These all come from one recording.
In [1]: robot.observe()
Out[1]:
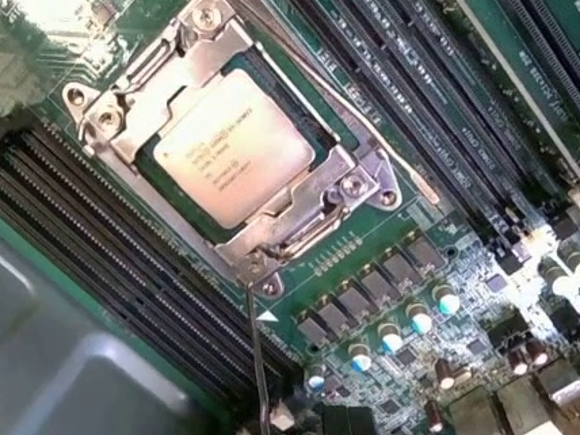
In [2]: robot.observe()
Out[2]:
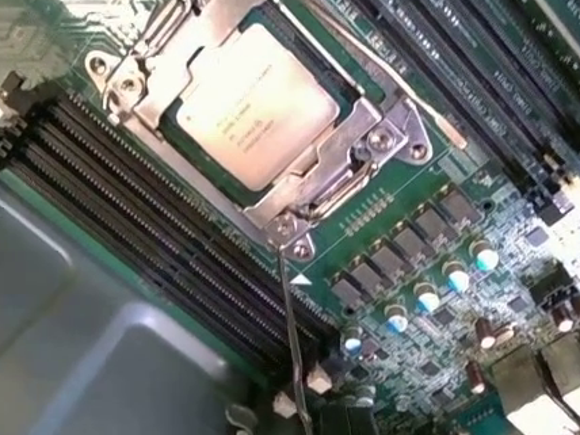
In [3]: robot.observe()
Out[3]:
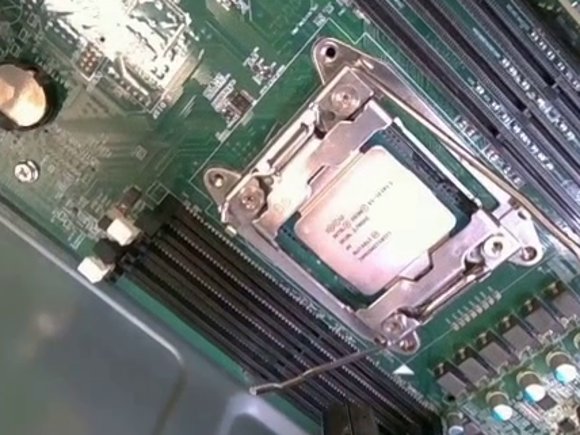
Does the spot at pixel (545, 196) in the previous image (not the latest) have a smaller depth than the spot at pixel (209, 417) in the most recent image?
yes
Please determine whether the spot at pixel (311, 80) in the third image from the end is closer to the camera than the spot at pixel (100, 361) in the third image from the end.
yes
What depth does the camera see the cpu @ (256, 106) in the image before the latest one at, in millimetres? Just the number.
174
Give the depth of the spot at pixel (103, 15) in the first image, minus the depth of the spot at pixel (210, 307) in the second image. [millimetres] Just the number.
-44
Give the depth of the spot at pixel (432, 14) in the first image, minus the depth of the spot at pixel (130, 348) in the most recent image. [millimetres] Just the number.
-36
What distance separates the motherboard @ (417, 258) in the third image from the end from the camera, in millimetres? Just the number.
190
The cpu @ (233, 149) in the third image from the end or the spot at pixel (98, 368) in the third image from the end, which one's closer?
cpu @ (233, 149) in the third image from the end
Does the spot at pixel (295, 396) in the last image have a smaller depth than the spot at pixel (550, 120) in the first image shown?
no
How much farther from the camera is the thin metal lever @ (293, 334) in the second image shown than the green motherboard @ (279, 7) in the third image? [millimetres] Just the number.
49
